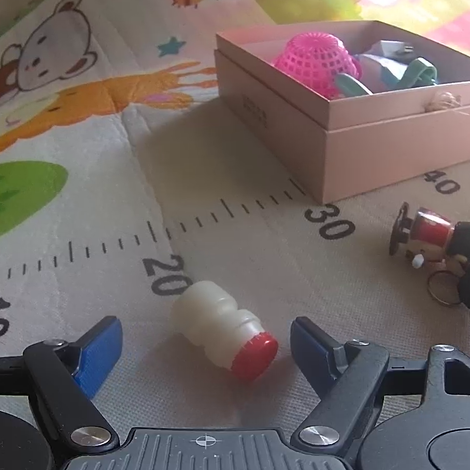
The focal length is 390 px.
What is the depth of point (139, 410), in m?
0.15
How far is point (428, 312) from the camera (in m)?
0.16
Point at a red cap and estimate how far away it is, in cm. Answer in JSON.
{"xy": [256, 356], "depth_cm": 14.2}
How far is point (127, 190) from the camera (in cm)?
27.0
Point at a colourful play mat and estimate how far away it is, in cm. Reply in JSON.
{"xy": [38, 177], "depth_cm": 30.1}
